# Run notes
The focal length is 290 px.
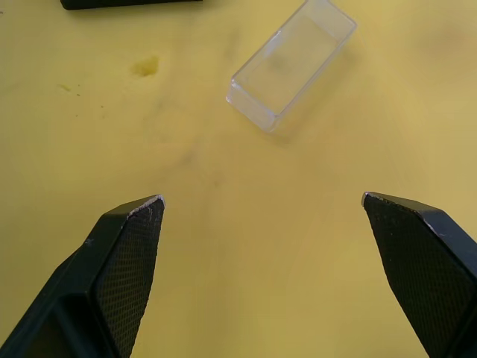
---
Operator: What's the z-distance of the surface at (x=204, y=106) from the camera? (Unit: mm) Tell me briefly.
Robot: 175 millimeters from the camera.
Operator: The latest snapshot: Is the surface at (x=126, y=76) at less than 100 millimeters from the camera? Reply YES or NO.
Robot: NO
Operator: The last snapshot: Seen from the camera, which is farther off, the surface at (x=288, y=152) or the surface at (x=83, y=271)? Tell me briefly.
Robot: The surface at (x=288, y=152), I'd say.
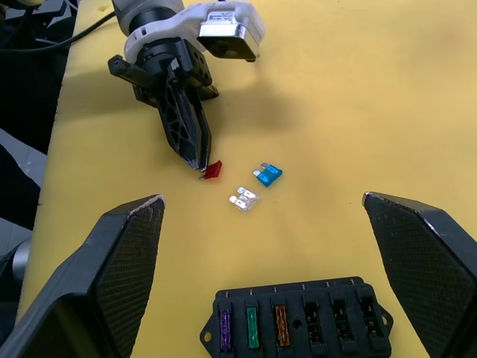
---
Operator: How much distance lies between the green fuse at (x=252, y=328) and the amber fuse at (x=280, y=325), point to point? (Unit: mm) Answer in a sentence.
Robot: I'd say 15 millimeters.
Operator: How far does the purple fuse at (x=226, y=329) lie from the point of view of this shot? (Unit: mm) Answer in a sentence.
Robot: That's 149 millimeters.
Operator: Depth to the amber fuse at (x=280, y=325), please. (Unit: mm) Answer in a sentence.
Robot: That's 147 millimeters.
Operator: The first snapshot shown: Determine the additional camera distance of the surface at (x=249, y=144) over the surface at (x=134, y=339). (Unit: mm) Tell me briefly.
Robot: Around 101 millimeters, I think.
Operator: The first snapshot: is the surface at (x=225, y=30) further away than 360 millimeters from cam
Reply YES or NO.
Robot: NO
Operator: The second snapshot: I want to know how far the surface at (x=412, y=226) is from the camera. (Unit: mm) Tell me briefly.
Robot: Around 76 millimeters.
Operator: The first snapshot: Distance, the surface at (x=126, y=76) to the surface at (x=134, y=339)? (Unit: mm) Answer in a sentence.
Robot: I'd say 148 millimeters.
